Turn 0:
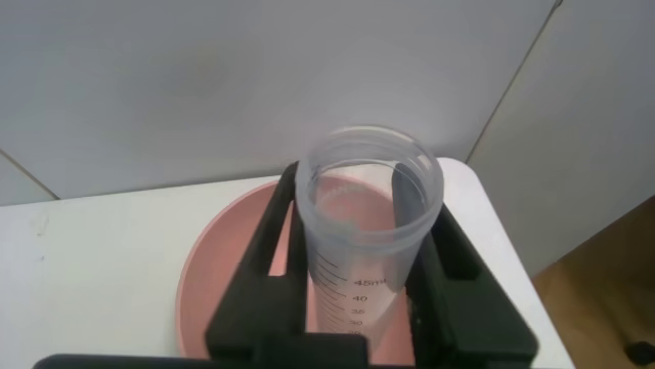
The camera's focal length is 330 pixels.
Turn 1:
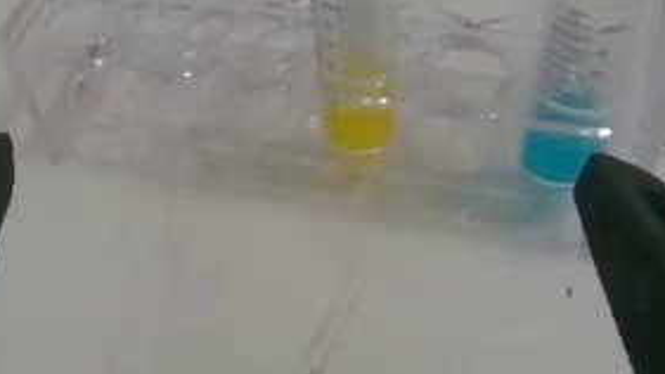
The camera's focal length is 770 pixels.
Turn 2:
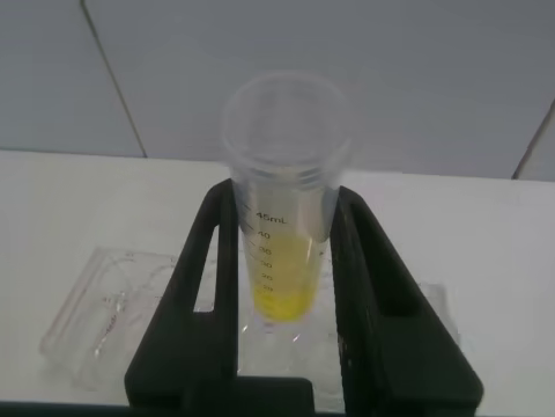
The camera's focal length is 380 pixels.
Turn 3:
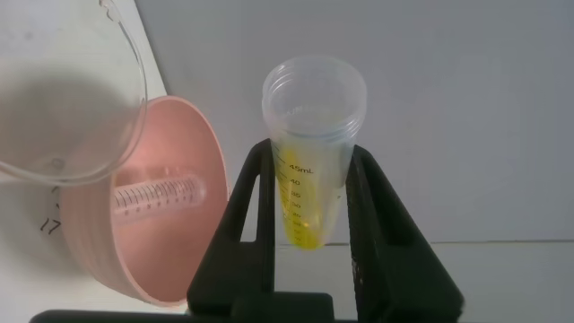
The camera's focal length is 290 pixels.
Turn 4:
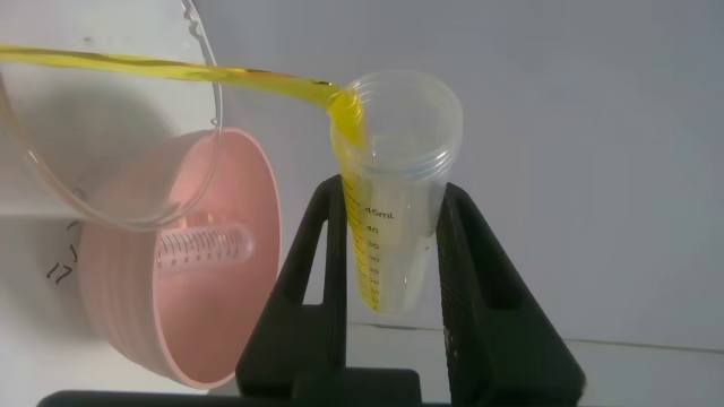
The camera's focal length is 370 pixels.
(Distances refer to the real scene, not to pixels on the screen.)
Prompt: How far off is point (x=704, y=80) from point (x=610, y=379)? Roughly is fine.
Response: 301 millimeters.

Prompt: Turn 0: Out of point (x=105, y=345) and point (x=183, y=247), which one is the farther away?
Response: Point (x=183, y=247).

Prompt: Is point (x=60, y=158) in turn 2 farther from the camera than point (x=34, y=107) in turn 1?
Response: Yep.

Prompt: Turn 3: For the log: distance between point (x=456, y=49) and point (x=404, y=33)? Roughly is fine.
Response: 49 millimeters.

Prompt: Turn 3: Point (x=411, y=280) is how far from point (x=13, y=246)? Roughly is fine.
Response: 214 millimeters.

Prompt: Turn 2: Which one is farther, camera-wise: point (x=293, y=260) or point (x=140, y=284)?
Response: Point (x=140, y=284).

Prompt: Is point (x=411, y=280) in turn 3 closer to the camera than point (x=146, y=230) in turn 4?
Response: Yep.

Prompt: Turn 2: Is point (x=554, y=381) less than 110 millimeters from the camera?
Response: Nope.

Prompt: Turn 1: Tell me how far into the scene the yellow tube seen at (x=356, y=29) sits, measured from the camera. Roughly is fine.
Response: 266 millimeters.

